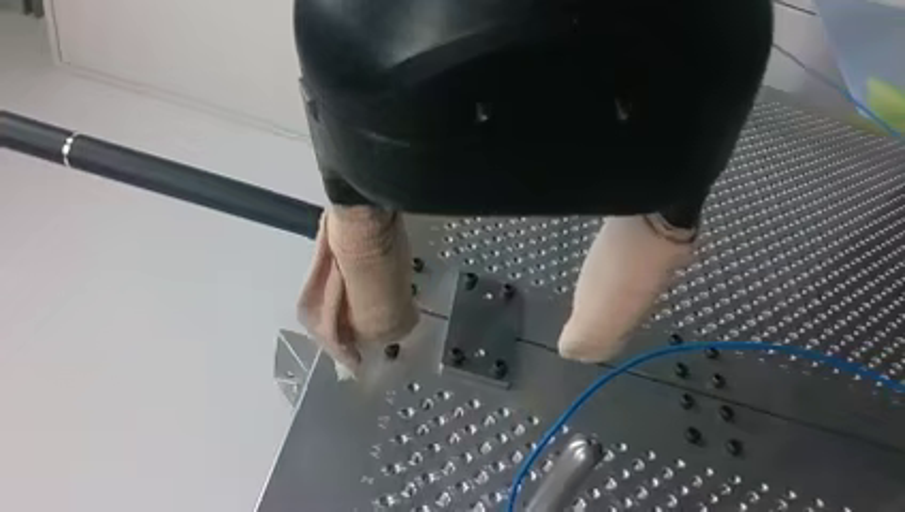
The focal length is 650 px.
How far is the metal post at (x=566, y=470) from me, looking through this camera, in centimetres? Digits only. 21.7
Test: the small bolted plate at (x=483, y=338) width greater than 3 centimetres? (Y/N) Y
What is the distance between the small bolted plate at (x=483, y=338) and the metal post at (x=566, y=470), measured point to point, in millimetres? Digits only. 237
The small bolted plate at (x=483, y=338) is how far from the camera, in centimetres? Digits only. 45.3
